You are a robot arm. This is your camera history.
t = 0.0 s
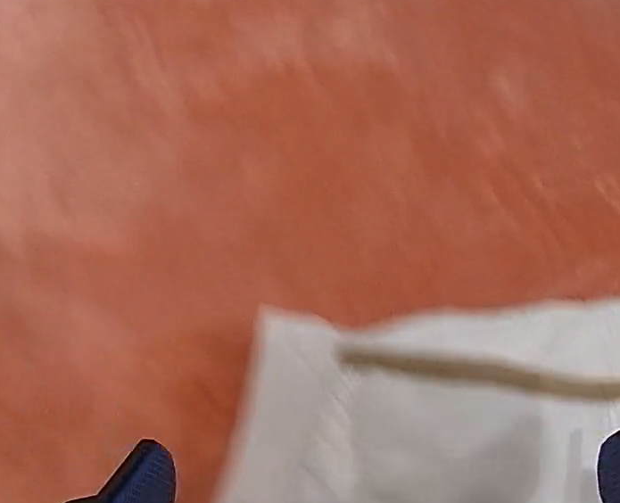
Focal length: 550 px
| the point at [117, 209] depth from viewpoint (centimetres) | 25.4 |
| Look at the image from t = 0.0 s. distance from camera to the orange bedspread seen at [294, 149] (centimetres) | 30.1 |
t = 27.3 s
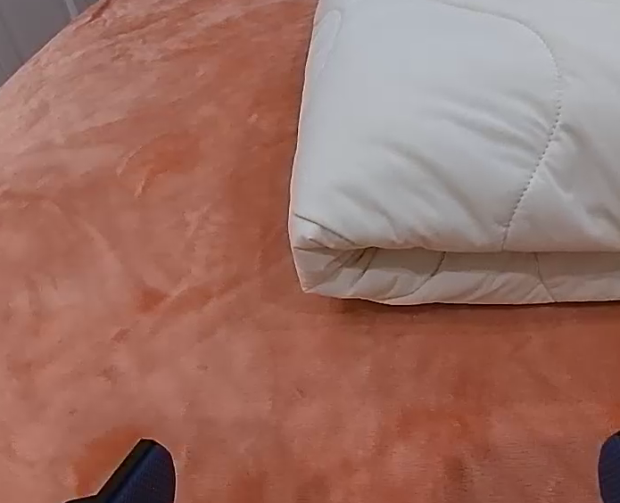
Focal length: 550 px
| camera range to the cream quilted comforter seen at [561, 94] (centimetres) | 16.0 |
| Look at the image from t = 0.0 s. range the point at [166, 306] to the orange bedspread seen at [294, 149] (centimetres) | 11.9 |
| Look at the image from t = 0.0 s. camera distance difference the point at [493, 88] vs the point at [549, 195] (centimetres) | 6.0 |
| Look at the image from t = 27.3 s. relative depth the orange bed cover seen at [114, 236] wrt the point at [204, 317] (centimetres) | 5.3 |
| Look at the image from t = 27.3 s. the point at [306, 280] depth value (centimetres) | 20.0 |
